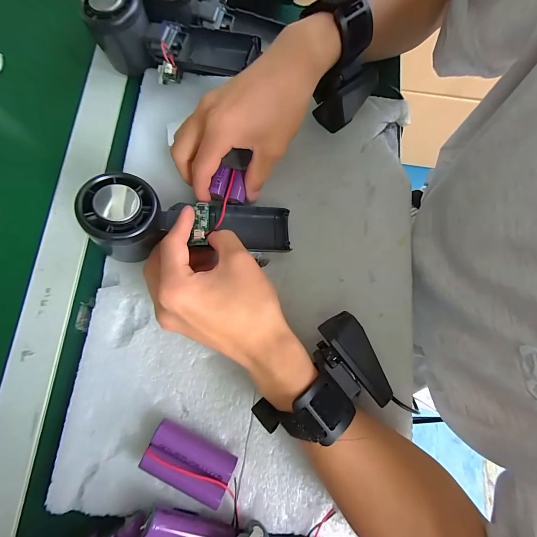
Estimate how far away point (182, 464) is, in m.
0.20
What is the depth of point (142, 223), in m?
0.22
